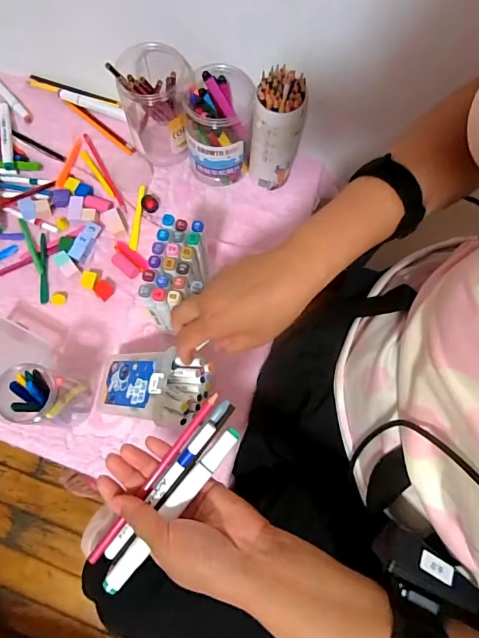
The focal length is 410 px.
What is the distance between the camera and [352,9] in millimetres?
482

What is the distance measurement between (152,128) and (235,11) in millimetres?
247

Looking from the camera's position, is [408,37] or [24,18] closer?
[408,37]

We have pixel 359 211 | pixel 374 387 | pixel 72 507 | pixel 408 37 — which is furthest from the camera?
pixel 72 507

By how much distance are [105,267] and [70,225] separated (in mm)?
91

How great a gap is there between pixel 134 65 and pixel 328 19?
11.75 inches

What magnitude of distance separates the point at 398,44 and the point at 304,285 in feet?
1.286

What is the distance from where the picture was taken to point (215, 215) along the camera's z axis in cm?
64.7

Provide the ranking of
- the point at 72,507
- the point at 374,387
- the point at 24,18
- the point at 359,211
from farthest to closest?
the point at 72,507 > the point at 24,18 > the point at 374,387 > the point at 359,211

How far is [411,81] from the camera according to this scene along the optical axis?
556 mm

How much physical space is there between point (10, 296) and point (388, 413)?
1.764 feet

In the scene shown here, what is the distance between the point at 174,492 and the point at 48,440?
28.1 centimetres

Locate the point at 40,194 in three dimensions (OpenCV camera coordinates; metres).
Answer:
(-0.319, -0.200, 0.639)

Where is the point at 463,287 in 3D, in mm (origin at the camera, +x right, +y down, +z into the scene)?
(144, -21, 272)

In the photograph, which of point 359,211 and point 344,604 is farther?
point 359,211

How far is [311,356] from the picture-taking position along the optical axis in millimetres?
490

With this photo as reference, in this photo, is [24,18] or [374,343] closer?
[374,343]

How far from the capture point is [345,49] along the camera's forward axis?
532 millimetres

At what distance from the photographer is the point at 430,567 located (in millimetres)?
306

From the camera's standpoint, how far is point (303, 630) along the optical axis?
0.926 feet

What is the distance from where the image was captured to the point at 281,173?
627 mm

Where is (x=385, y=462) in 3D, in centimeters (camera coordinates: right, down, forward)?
(12.3, 12.2, 36.4)

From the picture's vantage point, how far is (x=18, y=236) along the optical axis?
25.06 inches
